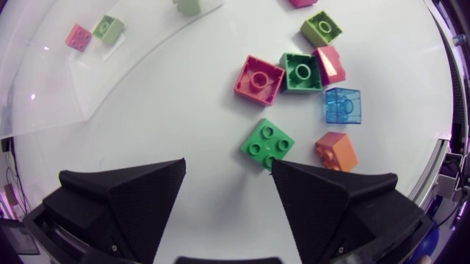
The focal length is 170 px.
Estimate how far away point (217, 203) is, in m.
0.14
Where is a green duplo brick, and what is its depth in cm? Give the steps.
Position in the image: (267, 144)
Edge pixels: (255, 160), (279, 129)
Span in pixels = sqrt((279 - 255)^2 + (160 - 129)^2) = 39 px
Actual span: about 3.0 cm
Distance from the camera = focal length * actual span / span in pixels = 170 * 3.0 / 39 = 13.1 cm
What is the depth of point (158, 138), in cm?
14.9
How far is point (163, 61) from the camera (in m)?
0.15
